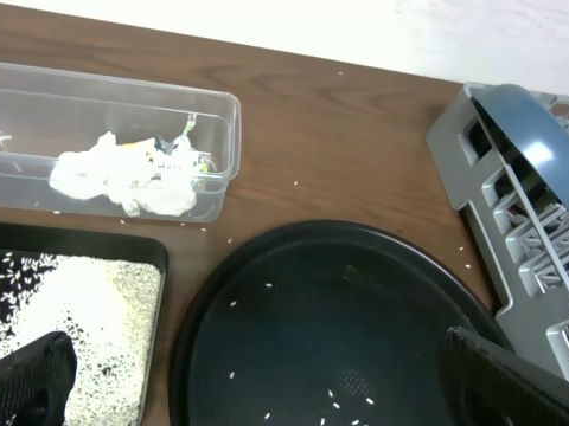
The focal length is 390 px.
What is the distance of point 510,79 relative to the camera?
0.747 m

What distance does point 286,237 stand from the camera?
454 mm

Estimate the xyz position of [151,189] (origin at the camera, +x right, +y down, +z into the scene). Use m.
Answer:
(-0.140, -0.024, 0.394)

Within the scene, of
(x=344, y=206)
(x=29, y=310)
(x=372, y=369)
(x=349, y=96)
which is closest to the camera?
(x=29, y=310)

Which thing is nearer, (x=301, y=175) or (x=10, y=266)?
(x=10, y=266)

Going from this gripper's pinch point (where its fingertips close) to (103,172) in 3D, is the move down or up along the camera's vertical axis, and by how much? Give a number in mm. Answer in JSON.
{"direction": "up", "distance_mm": 74}

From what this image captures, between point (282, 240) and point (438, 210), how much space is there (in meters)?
0.238

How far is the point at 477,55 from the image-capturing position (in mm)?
705

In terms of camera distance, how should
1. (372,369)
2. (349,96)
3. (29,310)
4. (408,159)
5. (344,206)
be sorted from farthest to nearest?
(349,96), (408,159), (344,206), (372,369), (29,310)

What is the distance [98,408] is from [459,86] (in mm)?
763

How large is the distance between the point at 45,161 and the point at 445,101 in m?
0.643

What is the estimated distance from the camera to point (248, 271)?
1.387ft

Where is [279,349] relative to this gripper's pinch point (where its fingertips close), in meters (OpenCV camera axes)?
(0.002, 0.102, 0.288)

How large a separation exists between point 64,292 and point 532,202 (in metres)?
0.536

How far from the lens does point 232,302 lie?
0.399m

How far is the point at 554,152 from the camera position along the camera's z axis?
44.4cm

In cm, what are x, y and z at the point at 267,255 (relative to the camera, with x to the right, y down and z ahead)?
(-2.1, 4.8, 44.1)

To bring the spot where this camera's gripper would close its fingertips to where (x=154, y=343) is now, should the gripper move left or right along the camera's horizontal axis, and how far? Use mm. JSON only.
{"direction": "left", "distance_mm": 114}

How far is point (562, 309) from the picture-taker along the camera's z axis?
1.277 feet

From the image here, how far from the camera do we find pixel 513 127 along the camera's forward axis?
0.457 m

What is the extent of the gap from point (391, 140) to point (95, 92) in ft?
1.400

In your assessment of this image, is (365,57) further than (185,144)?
Yes

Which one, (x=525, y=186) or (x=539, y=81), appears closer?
(x=525, y=186)

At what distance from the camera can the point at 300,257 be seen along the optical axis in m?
0.450

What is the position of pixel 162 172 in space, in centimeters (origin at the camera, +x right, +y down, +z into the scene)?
(-11.9, -4.0, 37.0)

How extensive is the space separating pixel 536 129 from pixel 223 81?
425 millimetres

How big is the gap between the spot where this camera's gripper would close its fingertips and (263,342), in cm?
30.4
